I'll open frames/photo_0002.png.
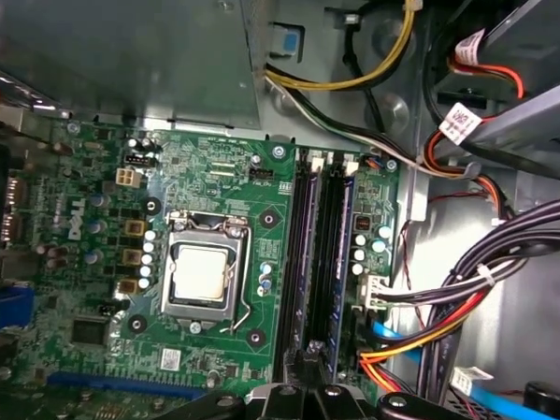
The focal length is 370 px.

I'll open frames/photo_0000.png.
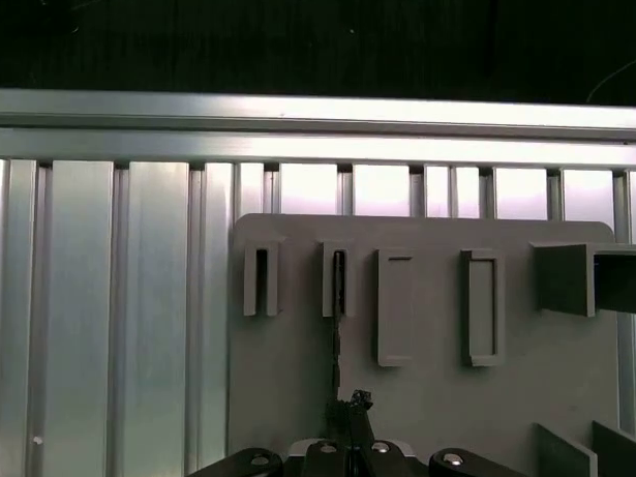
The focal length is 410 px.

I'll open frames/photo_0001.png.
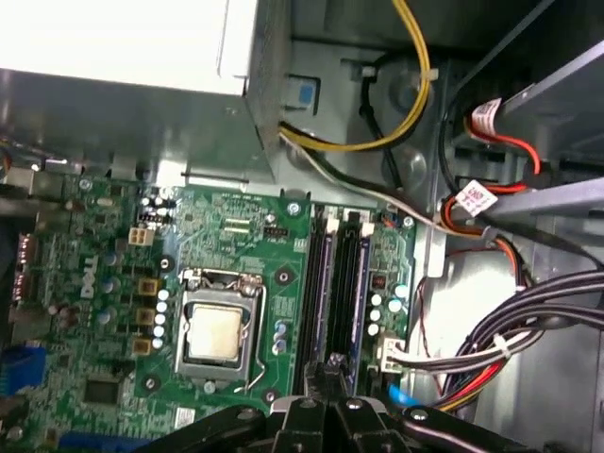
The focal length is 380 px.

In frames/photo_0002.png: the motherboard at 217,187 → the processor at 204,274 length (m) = 0.055
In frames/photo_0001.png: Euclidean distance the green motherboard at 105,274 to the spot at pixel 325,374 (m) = 0.164
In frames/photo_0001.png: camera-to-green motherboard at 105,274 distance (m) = 0.234
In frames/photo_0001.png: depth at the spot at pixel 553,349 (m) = 0.256
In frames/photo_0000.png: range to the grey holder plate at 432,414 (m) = 0.211
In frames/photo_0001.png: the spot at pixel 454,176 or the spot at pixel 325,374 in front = spot at pixel 325,374
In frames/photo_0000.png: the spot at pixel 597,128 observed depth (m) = 0.232
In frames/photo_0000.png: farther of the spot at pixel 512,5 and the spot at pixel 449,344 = spot at pixel 512,5
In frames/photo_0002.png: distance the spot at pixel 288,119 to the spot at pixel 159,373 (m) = 0.184
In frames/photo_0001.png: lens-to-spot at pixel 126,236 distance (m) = 0.235
